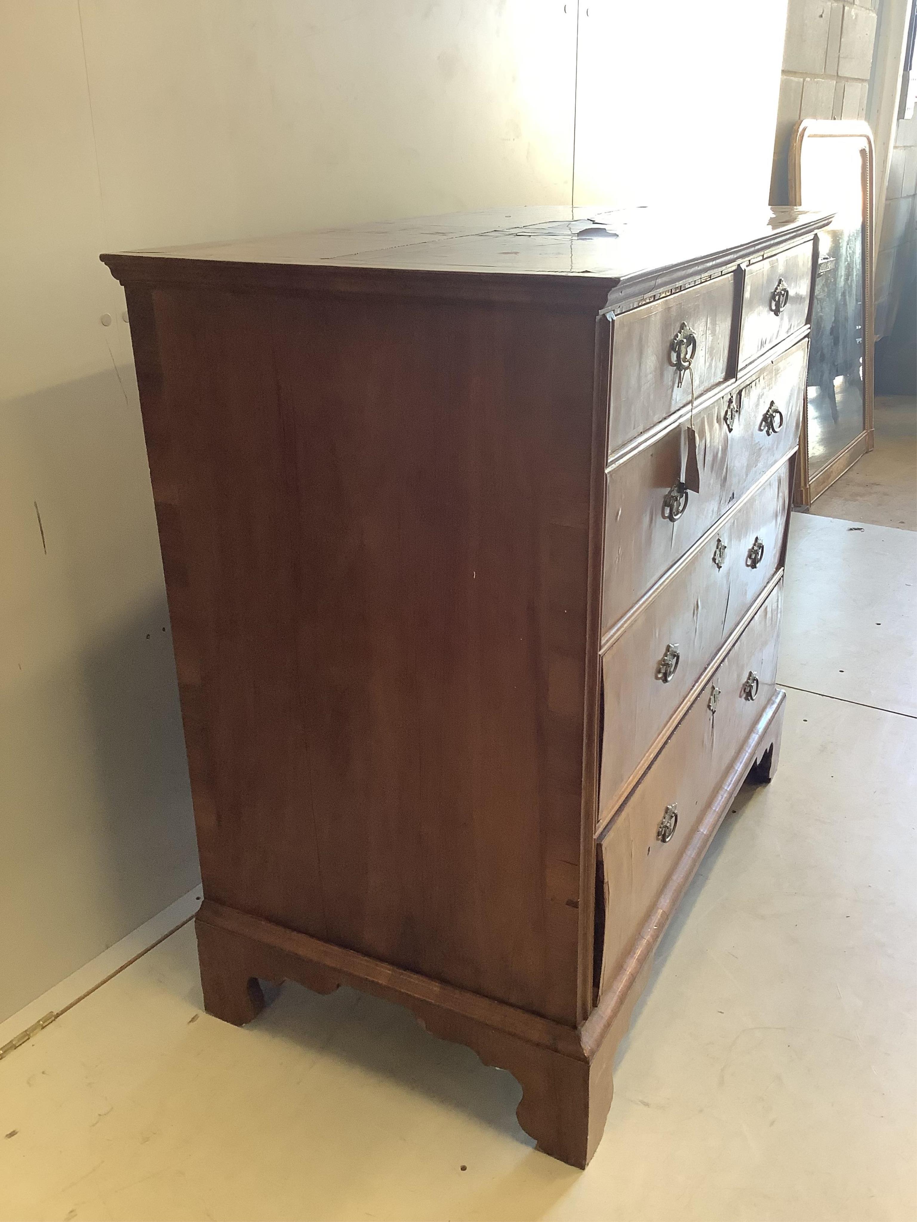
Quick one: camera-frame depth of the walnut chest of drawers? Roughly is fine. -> Approximately 1.6 m
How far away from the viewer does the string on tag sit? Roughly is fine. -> Approximately 1.7 m
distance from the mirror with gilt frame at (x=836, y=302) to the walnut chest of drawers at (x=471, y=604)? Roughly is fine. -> Approximately 2.8 m
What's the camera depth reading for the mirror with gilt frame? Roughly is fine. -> Approximately 4.0 m
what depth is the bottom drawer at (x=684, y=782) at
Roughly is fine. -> Approximately 1.9 m
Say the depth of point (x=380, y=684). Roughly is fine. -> Approximately 1.7 m
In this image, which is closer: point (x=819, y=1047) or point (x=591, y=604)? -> Point (x=591, y=604)
